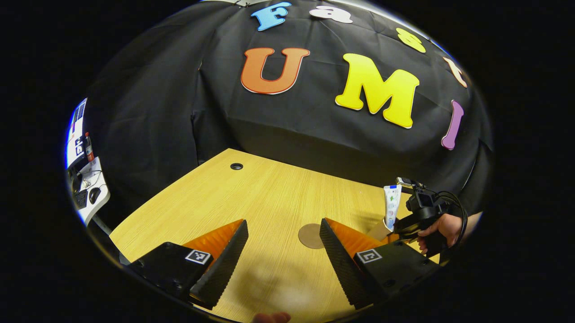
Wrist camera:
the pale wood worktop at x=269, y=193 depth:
44.9 centimeters
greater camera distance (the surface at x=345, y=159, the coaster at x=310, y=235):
the surface at x=345, y=159
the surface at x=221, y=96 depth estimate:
54.4 centimeters
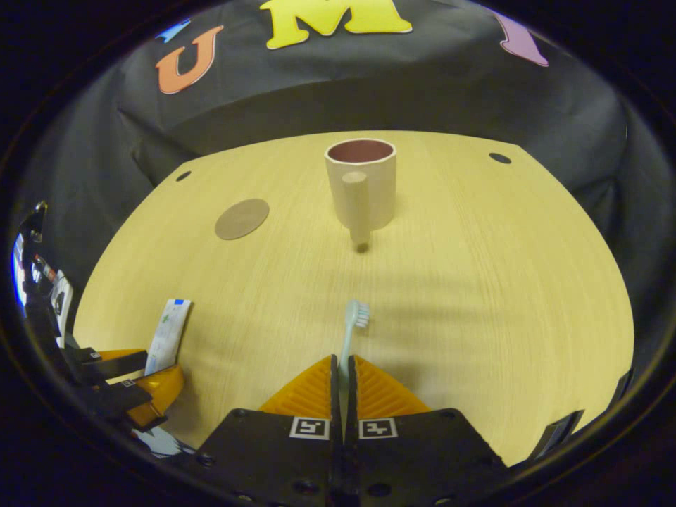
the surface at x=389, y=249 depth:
25.3 centimeters
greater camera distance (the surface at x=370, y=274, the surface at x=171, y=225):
the surface at x=171, y=225
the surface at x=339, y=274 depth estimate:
24.0 centimeters
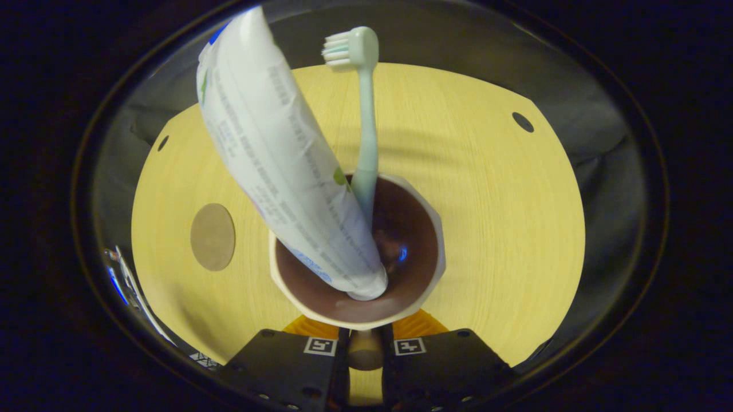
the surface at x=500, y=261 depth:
16.6 centimeters
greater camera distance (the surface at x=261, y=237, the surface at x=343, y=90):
the surface at x=343, y=90
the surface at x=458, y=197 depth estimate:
18.0 centimeters
